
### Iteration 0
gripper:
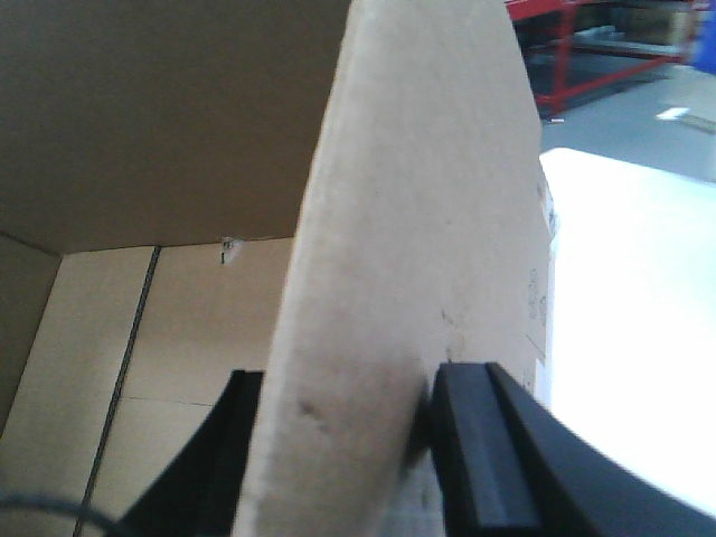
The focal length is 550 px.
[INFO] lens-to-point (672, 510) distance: 6.0 cm
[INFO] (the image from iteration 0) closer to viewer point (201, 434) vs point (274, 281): point (201, 434)
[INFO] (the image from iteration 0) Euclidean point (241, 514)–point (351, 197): 4.6 cm

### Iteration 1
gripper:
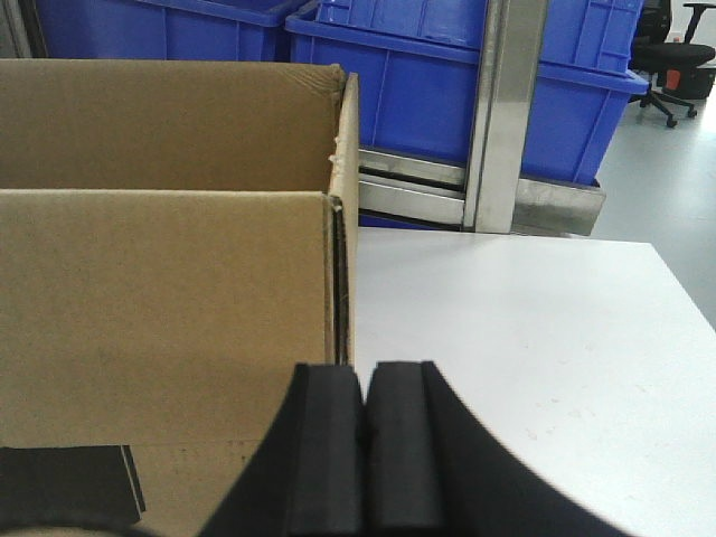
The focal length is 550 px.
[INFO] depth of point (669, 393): 49.1 cm

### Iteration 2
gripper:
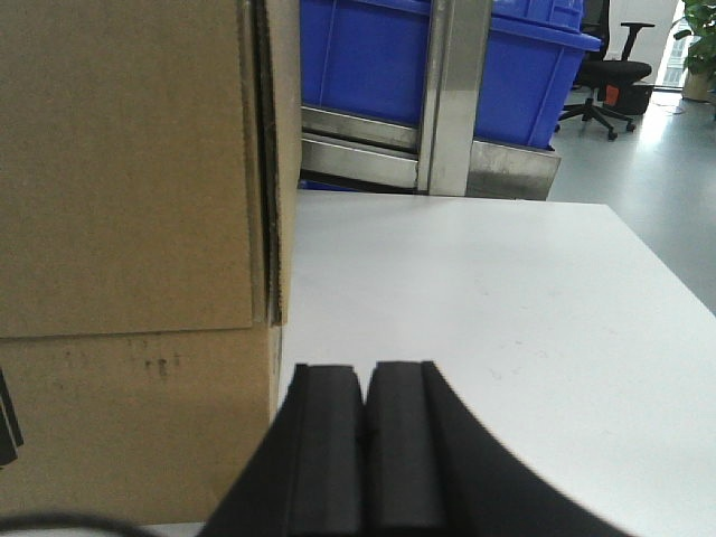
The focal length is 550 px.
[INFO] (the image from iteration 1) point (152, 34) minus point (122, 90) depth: 25.4 cm
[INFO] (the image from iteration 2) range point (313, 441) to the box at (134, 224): 14.0 cm
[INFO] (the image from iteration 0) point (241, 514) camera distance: 7.0 cm
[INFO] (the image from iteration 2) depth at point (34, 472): 25.8 cm
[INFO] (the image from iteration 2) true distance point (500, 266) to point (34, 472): 41.9 cm
